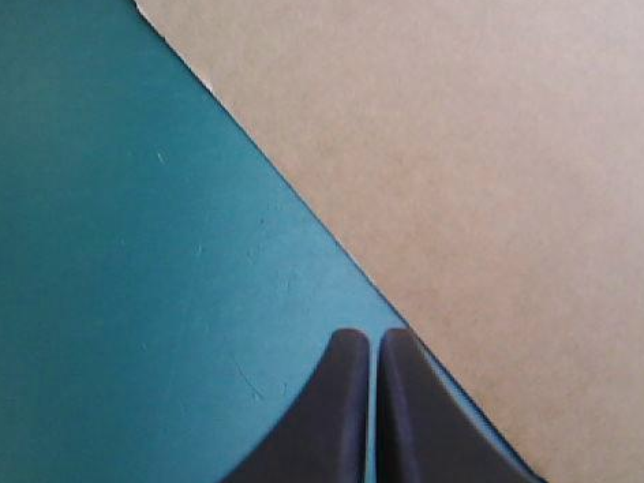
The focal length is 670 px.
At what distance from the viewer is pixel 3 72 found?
1.056ft

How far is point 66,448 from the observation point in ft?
0.852

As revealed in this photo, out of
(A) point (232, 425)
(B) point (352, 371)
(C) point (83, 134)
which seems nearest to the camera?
(B) point (352, 371)

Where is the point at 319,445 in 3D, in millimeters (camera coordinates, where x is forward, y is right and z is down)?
(83, 0, 24)

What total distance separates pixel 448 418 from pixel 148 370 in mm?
198

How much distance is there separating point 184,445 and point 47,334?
71 millimetres

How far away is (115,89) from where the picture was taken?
12.34 inches

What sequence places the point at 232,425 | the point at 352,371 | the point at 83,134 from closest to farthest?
1. the point at 352,371
2. the point at 232,425
3. the point at 83,134

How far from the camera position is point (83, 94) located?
314 mm

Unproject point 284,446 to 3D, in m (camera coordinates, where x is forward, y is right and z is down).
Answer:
(0.083, -0.004, 0.024)

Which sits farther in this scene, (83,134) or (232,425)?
(83,134)

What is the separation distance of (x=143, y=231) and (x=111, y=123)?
0.185 ft

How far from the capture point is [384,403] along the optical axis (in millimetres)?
100

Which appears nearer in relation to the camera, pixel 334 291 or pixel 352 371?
pixel 352 371

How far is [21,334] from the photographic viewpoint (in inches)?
10.88

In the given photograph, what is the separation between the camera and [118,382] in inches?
10.48

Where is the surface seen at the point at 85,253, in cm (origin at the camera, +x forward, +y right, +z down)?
(28.6, -9.7, 0.4)

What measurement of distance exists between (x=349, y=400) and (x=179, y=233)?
20.3 cm

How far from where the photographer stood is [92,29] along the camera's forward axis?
326 mm

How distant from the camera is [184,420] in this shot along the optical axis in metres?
0.259

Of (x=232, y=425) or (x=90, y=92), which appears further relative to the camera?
(x=90, y=92)

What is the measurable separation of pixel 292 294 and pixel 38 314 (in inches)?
3.95

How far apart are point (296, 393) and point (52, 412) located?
91 millimetres
